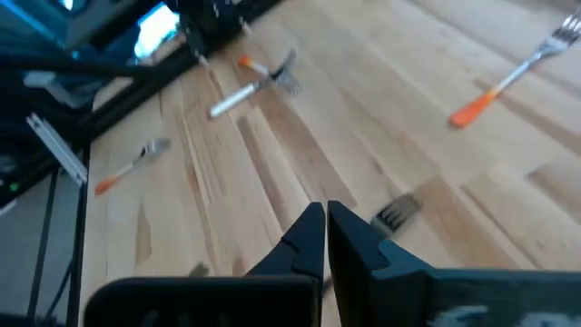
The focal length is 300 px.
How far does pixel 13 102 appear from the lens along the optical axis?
52.0 cm

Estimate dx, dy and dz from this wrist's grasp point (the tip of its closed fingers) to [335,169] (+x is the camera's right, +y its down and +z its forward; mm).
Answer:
(35, -13, 234)

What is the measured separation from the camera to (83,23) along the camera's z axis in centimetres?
85.2

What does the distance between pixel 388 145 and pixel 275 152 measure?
146mm

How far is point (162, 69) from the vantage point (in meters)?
0.590

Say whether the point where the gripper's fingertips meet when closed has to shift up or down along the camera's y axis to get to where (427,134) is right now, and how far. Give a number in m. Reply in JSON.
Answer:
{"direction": "up", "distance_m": 0.051}

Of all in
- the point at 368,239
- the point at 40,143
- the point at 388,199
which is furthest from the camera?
the point at 40,143

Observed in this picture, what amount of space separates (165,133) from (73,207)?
22.0 centimetres

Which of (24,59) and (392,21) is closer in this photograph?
(392,21)

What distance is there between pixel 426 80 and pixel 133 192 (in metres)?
0.465

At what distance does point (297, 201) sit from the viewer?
0.344 meters

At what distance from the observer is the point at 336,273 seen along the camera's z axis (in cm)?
8.7

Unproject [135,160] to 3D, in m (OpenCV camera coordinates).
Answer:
(-0.285, -0.008, 0.522)

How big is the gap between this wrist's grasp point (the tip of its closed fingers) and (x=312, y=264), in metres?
0.048

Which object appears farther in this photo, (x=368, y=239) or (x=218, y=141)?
(x=218, y=141)

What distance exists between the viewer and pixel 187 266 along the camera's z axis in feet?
1.196

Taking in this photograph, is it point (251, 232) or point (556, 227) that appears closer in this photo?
point (556, 227)

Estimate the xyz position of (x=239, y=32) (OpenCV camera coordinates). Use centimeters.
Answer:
(-11.3, -26.3, 58.4)

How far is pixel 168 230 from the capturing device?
0.409 m

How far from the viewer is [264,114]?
43.9cm

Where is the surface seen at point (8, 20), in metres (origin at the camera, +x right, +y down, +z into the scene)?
(-1.767, -0.886, 1.802)

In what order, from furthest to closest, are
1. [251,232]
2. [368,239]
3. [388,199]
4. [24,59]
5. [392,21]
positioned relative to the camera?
[24,59] > [392,21] > [251,232] > [388,199] > [368,239]

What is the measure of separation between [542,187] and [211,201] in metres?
0.360

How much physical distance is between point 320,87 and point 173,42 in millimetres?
456

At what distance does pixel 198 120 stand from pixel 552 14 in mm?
492

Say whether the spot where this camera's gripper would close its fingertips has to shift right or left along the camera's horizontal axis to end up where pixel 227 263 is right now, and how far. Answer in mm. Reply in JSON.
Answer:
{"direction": "left", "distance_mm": 91}

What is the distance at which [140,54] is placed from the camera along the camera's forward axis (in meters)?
0.739
